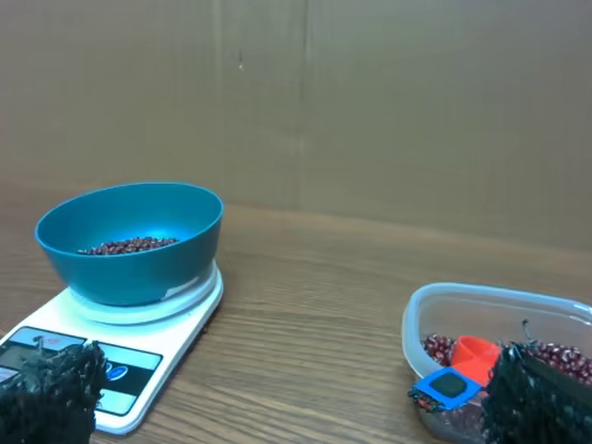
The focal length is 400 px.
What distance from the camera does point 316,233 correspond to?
0.584 m

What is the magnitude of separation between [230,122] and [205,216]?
0.254 metres

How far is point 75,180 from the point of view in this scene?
774 mm

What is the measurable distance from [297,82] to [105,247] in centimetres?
34.9

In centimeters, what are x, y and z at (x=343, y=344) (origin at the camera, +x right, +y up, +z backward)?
(4.5, -11.5, -37.4)

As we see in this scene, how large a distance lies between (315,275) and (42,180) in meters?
0.606

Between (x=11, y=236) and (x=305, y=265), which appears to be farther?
(x=11, y=236)

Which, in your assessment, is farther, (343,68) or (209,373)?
(343,68)

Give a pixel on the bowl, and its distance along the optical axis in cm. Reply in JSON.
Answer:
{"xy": [131, 241], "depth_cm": 44.3}

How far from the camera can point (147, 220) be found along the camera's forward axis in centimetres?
46.1

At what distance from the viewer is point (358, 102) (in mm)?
573

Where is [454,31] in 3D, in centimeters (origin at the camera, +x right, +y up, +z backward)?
(20.3, 24.4, -50.5)

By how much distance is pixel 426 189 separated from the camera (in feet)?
1.940

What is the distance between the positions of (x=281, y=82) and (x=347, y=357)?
41.0cm

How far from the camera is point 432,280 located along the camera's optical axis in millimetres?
474

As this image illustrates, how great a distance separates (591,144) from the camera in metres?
0.507

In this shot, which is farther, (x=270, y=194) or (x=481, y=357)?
(x=270, y=194)

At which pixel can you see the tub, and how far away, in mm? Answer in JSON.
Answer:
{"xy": [575, 328], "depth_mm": 309}

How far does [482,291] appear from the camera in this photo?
328 millimetres
